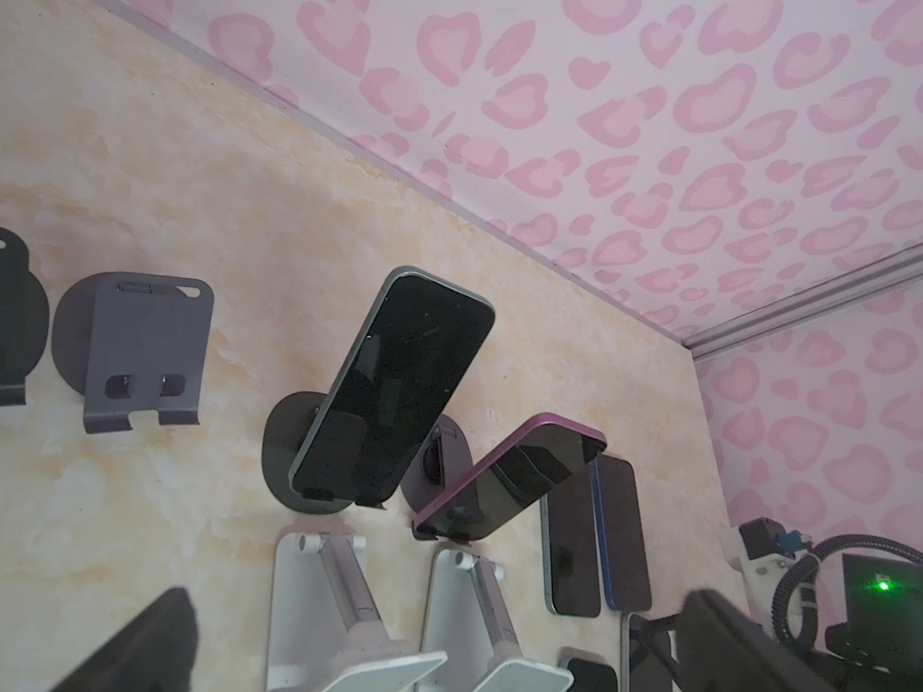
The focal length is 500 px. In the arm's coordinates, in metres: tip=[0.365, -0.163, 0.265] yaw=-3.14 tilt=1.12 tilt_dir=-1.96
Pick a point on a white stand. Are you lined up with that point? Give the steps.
White stand: at (338, 665)
Spot straight below the gripper: (137, 633)
Gap right in the picture ≈ 0.076 m
Gap up in the picture ≈ -0.014 m
Picture right, in the arm's axes = (cos(yaw), sin(yaw)) = (cos(-3.14), sin(-3.14)) = (-1.000, -0.002)
Picture up, in the arm's axes = (-sin(yaw), cos(yaw)) = (0.002, -1.000)
Move = gap right · picture right + gap up · picture up = 0.076 · (-1.000, -0.002) + (-0.014) · (0.002, -1.000) = (-0.076, 0.014) m
Goal = tip + move = (0.365, -0.163) + (-0.076, 0.014) = (0.289, -0.149) m
Distance to move = √((-0.076)² + 0.014²) = 0.077 m
Lined up (within 0.02 m)? 0.077 ≥ 0.02, so no
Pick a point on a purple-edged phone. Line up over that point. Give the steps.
Purple-edged phone: at (551, 446)
Spot straight below the gripper: (137, 633)
Gap right in the picture ≈ 0.193 m
Gap up in the picture ≈ 0.098 m
Picture right, in the arm's axes = (cos(yaw), sin(yaw)) = (cos(-3.14), sin(-3.14)) = (-1.000, -0.002)
Picture up, in the arm's axes = (-sin(yaw), cos(yaw)) = (0.002, -1.000)
Move = gap right · picture right + gap up · picture up = 0.193 · (-1.000, -0.002) + 0.098 · (0.002, -1.000) = (-0.193, -0.098) m
Goal = tip + move = (0.365, -0.163) + (-0.193, -0.098) = (0.172, -0.261) m
Distance to move = √((-0.193)² + (-0.098)²) = 0.216 m
Already lined up (within 0.02 m)? 0.216 ≥ 0.02, so no
